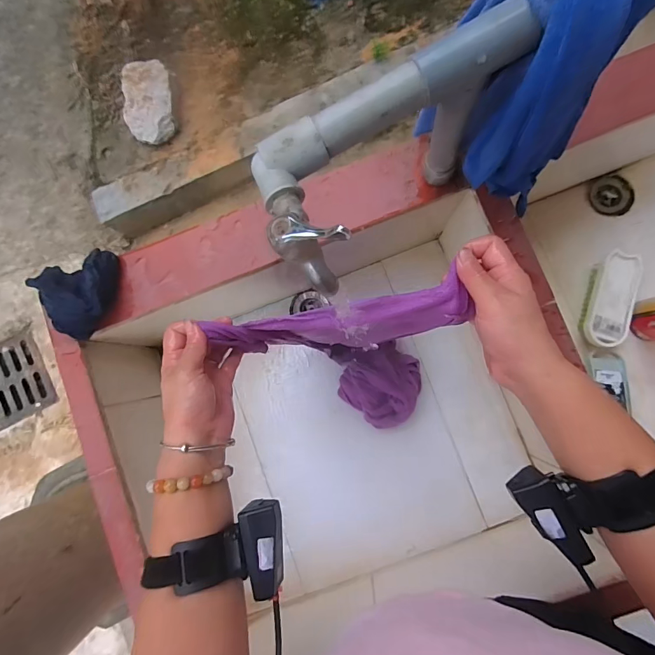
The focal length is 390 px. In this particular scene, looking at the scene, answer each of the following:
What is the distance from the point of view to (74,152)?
1.534 meters

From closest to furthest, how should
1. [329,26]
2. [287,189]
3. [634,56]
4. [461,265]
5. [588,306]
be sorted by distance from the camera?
[287,189] < [461,265] < [634,56] < [588,306] < [329,26]

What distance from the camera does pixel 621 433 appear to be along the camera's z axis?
10.95 inches

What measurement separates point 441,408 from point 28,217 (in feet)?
5.491

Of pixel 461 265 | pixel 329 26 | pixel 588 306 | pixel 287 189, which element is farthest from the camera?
pixel 329 26

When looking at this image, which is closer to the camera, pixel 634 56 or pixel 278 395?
pixel 634 56

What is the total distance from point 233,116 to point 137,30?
21.15 inches

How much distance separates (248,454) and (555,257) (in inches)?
22.62

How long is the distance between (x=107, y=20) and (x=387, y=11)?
3.453 ft

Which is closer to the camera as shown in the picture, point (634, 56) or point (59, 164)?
point (634, 56)

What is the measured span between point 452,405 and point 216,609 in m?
0.434

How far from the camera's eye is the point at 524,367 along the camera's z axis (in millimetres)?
300

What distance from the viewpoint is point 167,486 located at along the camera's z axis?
317 mm

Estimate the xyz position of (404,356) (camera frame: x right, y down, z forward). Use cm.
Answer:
(11.9, 4.4, 60.5)

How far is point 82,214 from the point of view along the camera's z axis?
5.097 ft

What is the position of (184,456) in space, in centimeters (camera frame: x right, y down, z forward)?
(-11.9, 10.7, 32.8)

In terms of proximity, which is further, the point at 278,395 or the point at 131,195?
the point at 131,195

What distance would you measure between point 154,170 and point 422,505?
1361mm

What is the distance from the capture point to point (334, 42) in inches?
52.87

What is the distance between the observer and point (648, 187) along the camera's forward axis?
24.68 inches

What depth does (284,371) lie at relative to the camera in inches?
25.48

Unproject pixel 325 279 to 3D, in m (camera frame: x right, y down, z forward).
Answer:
(-0.002, -0.034, 0.276)

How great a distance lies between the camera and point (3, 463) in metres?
1.543
